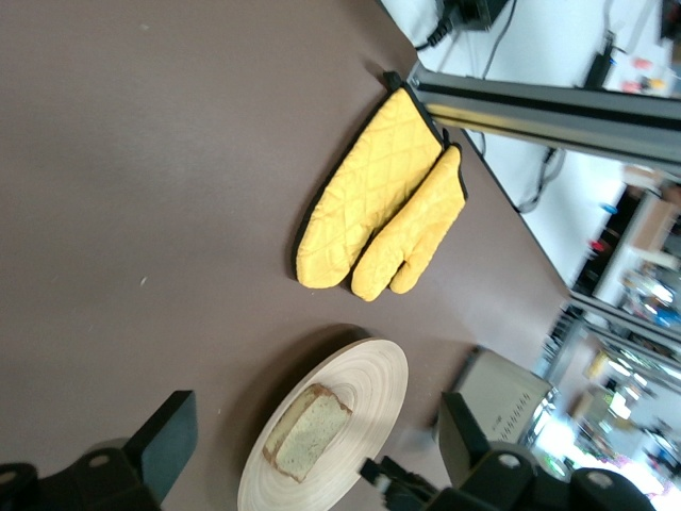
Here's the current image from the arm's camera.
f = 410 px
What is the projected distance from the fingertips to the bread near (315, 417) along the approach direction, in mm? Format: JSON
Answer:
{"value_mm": 315}
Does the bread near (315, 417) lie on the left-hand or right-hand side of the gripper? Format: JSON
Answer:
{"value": "left"}
